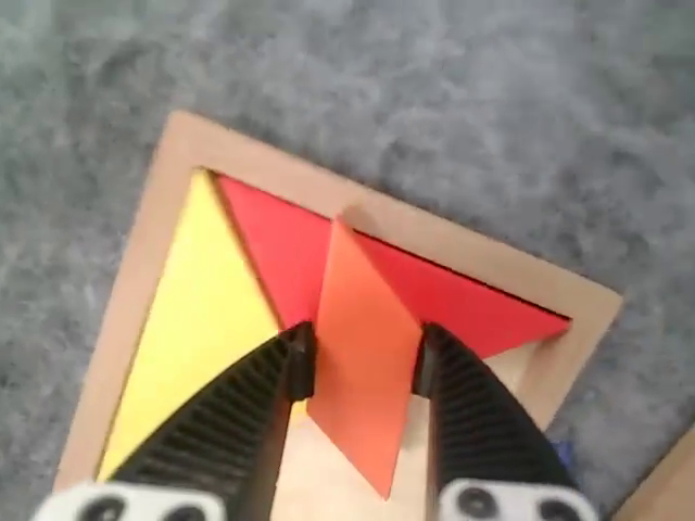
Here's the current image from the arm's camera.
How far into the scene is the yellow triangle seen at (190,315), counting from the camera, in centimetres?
Estimated at 12.7 cm.
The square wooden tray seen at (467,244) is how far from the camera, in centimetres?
Approximately 12.4 cm.
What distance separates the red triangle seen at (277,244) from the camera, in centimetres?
I'd say 12.2 cm.
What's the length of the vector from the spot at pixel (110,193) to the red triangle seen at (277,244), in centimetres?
Estimated: 4.6 cm.
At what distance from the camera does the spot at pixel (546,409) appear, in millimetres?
Around 137 mm.
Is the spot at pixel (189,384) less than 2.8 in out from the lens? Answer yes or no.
no
